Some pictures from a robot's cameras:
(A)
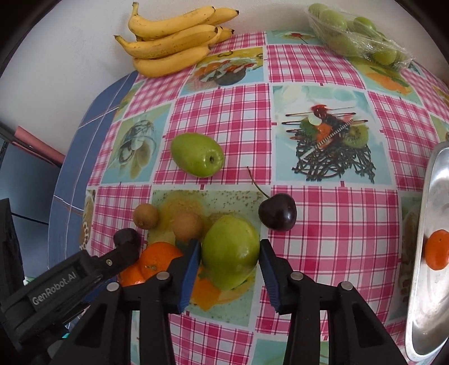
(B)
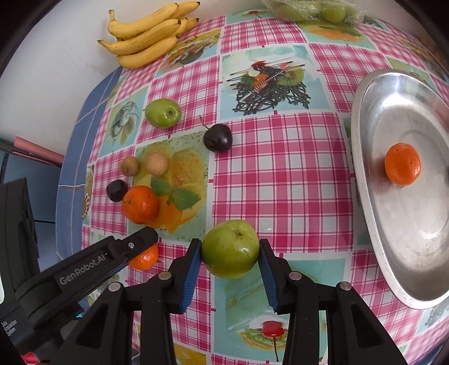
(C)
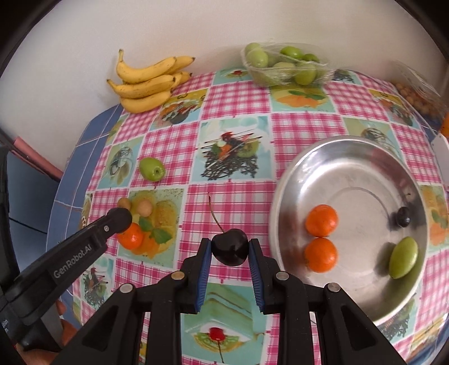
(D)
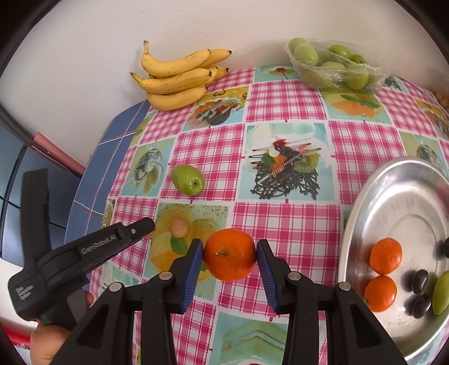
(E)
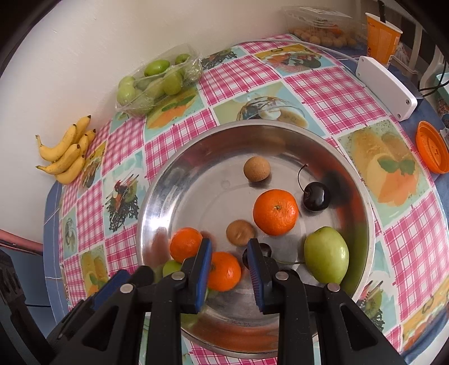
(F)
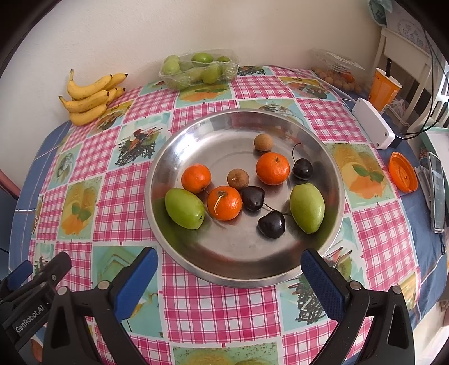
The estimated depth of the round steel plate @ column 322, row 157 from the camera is 7.8 in.
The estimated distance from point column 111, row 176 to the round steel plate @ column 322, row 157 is 12.9 in.
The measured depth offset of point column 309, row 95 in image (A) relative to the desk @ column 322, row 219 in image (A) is 1.1 in.
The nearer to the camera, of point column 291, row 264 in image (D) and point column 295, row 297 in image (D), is point column 295, row 297 in image (D).
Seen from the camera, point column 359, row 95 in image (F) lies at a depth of 12.8 in.
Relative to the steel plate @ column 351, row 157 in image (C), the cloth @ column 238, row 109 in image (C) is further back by 3.5 in.
